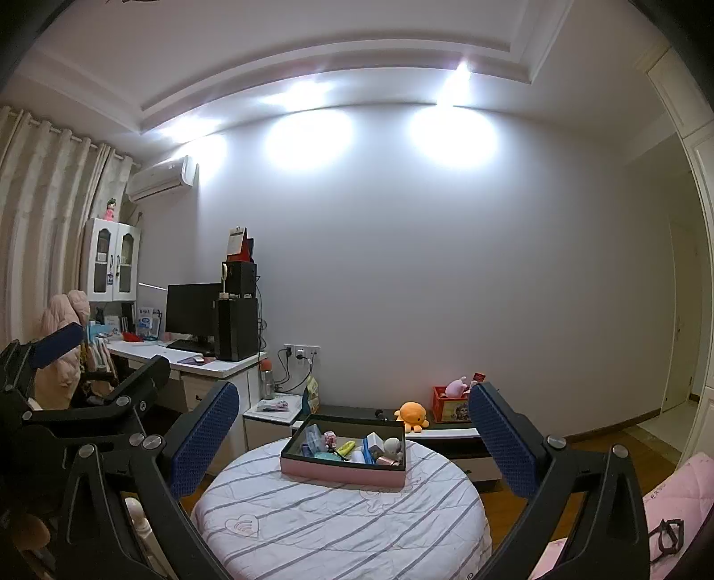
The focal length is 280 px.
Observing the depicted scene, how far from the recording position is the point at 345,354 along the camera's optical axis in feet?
5.590

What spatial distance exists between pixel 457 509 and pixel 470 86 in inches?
87.43

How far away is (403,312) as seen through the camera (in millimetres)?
1649

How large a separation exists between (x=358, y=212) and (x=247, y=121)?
131.6 centimetres

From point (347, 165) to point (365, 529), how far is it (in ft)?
6.174

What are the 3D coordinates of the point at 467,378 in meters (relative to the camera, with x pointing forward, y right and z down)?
(1.513, 0.695, 0.437)

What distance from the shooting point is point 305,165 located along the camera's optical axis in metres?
1.730

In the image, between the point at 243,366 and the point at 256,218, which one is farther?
the point at 256,218

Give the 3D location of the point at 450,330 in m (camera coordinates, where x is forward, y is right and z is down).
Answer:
(1.612, 0.609, 0.151)

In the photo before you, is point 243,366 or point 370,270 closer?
point 243,366

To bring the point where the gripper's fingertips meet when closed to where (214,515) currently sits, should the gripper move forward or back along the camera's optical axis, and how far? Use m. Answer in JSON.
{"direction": "forward", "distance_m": 0.217}

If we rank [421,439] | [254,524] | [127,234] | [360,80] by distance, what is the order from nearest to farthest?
[254,524]
[421,439]
[360,80]
[127,234]

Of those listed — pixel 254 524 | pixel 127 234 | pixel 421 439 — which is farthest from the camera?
pixel 127 234

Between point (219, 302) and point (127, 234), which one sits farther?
point (127, 234)

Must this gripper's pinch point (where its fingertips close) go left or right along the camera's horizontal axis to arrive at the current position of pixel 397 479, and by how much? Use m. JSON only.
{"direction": "right", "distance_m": 0.097}

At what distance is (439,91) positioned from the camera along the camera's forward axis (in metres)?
1.443

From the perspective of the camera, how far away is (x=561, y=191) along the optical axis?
1.469 meters

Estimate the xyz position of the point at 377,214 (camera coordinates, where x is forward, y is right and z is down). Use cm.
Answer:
(166.3, 16.6, -57.2)

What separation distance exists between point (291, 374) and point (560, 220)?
218.1 cm

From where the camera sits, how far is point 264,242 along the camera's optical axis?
1.772 m

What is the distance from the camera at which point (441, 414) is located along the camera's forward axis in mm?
1416

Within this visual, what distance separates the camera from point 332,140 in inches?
67.08

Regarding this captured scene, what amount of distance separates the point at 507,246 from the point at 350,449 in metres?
1.552

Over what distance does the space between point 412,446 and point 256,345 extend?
1288 mm

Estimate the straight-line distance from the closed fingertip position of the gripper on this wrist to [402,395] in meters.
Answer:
1.647

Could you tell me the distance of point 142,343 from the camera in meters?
1.694

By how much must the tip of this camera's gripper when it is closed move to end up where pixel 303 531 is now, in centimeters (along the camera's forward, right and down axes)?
(22.1, -8.3, 35.2)
